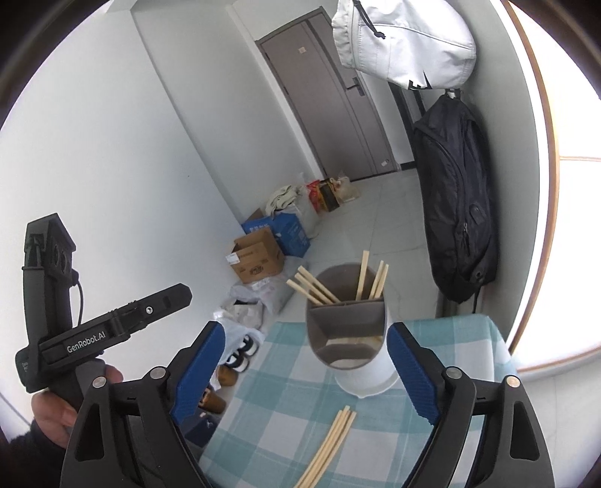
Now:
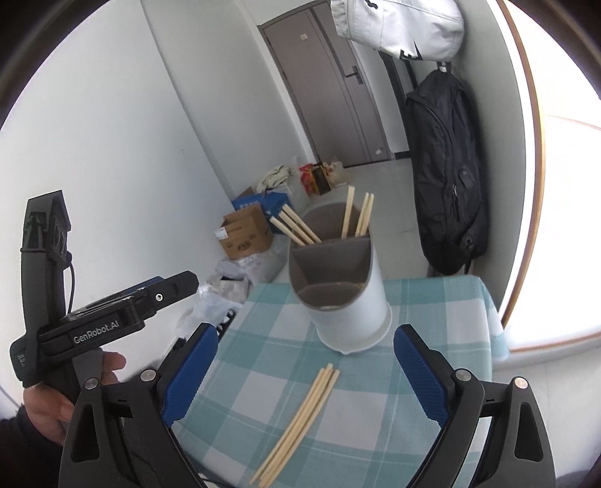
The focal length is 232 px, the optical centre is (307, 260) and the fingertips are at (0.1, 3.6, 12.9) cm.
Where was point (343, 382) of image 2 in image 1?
[360, 423]
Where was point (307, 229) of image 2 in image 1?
[323, 288]
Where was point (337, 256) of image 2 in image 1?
[354, 316]
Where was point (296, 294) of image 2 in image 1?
[314, 352]
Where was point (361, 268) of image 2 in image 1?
[376, 327]
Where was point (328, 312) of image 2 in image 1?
[347, 370]
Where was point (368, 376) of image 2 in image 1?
[382, 417]
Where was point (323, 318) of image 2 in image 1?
[341, 373]
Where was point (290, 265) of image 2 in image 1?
[308, 321]
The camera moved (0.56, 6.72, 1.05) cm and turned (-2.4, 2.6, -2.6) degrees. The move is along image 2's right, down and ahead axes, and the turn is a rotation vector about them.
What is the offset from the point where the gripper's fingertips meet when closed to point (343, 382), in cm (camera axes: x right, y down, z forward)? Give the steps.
In image 1: (360, 423)
Lens distortion: too large to triangulate
Estimated depth ≈ 27.2 cm
Right of the camera ≈ 4.7 cm
Down from the camera ≈ 16.0 cm
From the fingertips = (right, down, depth) - fingertips = (4.7, 16.0, 27.2) - (0.1, 3.6, 12.9) = (4.6, 12.4, 14.3) cm
If I closed now, would that point be between the fingertips? no
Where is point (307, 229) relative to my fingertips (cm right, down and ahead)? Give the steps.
In image 1: (323, 288)
Lens distortion: small
With the camera's turn undone = (323, 288) rotated by (2.4, -2.6, 2.6) degrees = (311, 279)
Shift in y = 279 - 229 = 50 px
Pixels from centre = 279 - 260 = 19 px
Depth = (focal length × move down - pixels from centre × move ahead) / shift = (232 × 6.72 - 19 × 1.05) / 50 = (1559.04 - 19.95) / 50 = 1539.09 / 50 = 30.8 cm
Right of the camera = (x - centre x) × depth / focal length = (307 - 307) × 30.8 / 232 = 0.0 cm
Down from the camera = (y - centre y) × depth / focal length = (229 - 260) × 30.8 / 232 = -4.1 cm
From the fingertips = (right, down, depth) - fingertips = (0.0, -4.1, 30.8) - (0.1, 3.6, 12.9) = (-0.1, -7.7, 17.9) cm
If I closed now, would that point be between the fingertips? no
